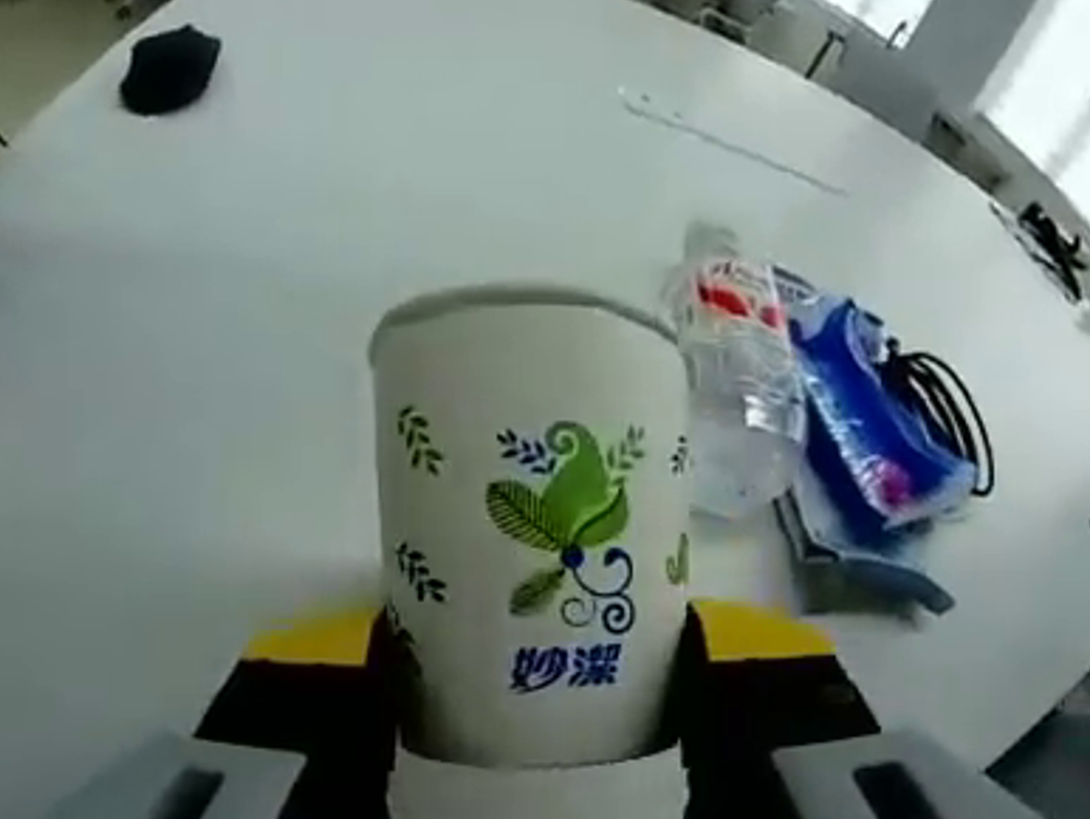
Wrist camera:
**Question:** In this wrist-camera shot, is the black mouse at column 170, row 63 to the right or the left of the paper cup?
**Answer:** Left

**Question:** I need to know whether the paper cup is narrow enough for fingers that open to 11 centimeters. Is it?
**Answer:** Yes

**Question:** In the photo, compared with the paper cup, is the black mouse down or up?
**Answer:** Up

